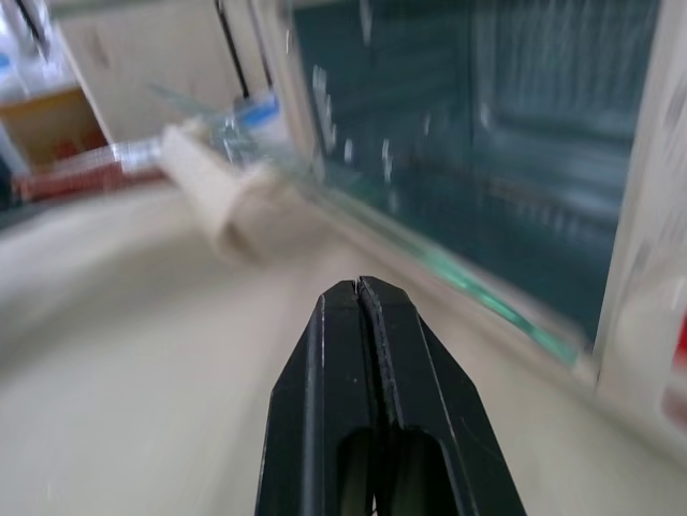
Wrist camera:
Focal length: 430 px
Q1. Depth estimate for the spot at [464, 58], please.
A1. About 35.7 centimetres.

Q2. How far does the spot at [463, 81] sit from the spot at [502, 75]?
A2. About 3.2 centimetres.

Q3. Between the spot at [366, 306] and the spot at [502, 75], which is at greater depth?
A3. The spot at [502, 75].

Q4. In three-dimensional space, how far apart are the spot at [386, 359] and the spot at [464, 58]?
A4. About 35.8 centimetres.

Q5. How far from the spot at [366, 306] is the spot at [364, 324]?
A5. About 0.5 centimetres.

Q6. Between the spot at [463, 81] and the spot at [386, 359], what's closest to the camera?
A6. The spot at [386, 359].

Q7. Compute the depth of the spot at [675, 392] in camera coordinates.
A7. About 15.0 centimetres.

